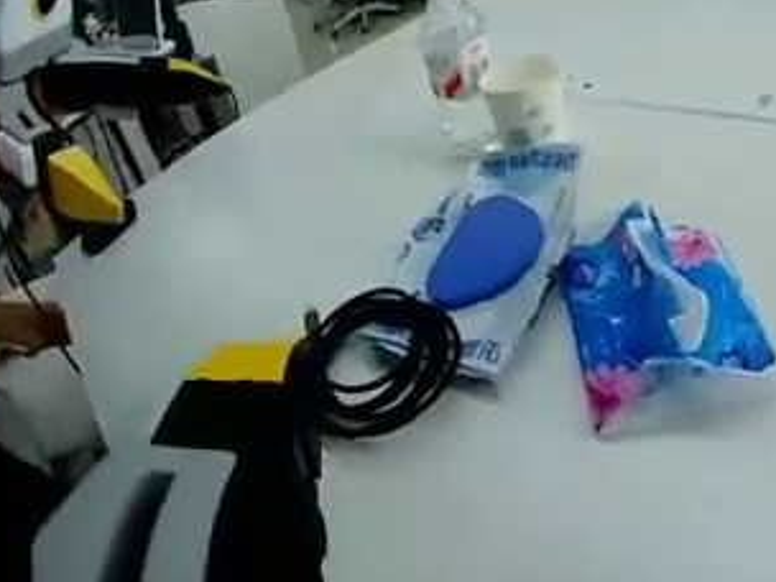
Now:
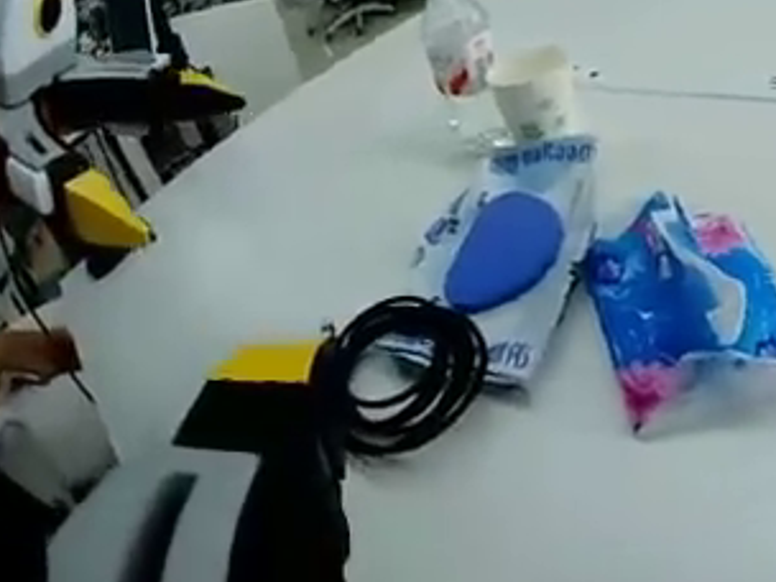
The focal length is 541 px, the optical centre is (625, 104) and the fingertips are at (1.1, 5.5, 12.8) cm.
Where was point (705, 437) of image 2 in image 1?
[665, 441]
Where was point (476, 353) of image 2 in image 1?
[450, 347]
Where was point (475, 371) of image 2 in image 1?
[448, 364]
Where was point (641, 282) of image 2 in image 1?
[615, 288]
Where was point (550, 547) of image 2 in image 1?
[509, 536]
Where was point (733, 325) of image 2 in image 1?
[695, 333]
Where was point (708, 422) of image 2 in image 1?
[667, 426]
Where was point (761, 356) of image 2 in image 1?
[723, 365]
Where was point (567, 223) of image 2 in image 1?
[548, 228]
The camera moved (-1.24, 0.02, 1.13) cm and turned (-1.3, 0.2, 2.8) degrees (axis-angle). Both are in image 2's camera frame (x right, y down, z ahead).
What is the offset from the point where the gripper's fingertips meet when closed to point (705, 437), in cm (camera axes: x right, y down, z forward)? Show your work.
In image 1: (665, 441)
Lens distortion: too large to triangulate
Depth ≈ 22.8 cm
Right of the camera ≈ 3.9 cm
Down from the camera ≈ 16.4 cm
From the fingertips = (right, down, depth) - fingertips = (3.9, 16.4, 22.8) - (1.1, 5.5, 12.8) = (2.8, 10.9, 10.0) cm
Between the fingers? no
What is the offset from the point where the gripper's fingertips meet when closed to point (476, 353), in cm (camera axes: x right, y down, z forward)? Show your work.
In image 1: (450, 347)
Lens distortion: too large to triangulate
Depth ≈ 27.5 cm
Right of the camera ≈ -8.5 cm
Down from the camera ≈ 14.1 cm
From the fingertips = (right, down, depth) - fingertips = (-8.5, 14.1, 27.5) - (1.1, 5.5, 12.8) = (-9.6, 8.6, 14.7) cm
Between the fingers? no
